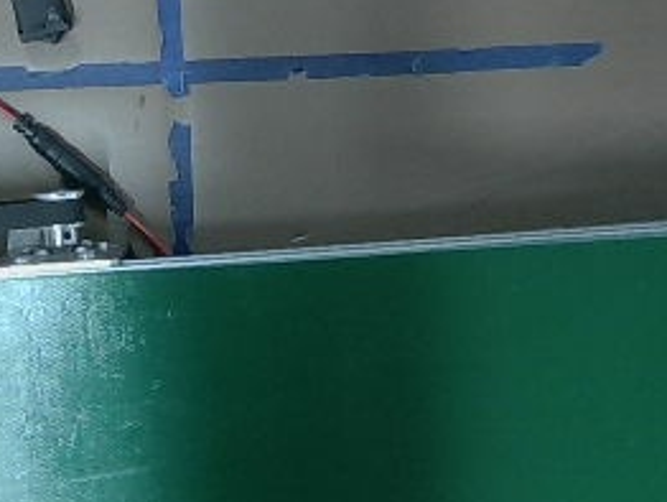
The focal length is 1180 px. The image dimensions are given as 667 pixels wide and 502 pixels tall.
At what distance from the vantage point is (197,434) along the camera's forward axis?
0.444 m

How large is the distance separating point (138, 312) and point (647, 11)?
0.259 metres

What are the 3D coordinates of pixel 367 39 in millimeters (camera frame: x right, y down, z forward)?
(15, -91, 507)

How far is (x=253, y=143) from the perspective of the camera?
1.663 feet

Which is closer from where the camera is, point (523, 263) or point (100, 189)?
point (523, 263)

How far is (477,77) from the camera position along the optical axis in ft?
1.692

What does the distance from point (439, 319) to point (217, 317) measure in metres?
0.083

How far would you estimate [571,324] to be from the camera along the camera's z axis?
457 millimetres

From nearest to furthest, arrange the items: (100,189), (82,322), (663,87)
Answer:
(82,322), (100,189), (663,87)

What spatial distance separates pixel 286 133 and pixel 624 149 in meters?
0.149

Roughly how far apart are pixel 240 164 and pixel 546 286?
14.0 cm

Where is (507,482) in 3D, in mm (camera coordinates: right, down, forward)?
(66, 88, 462)

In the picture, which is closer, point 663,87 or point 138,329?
point 138,329

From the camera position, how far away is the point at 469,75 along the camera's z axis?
1.691 feet

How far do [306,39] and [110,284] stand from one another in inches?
5.67

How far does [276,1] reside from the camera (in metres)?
0.499

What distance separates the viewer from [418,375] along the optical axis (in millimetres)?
452

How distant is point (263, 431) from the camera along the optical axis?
447 mm

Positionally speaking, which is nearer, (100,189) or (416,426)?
(416,426)

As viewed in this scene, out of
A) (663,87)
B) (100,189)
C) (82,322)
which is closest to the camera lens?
(82,322)

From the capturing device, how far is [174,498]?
446mm

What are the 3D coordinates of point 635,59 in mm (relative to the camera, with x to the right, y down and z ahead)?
(131, -84, 524)

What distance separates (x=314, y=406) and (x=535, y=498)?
0.092m
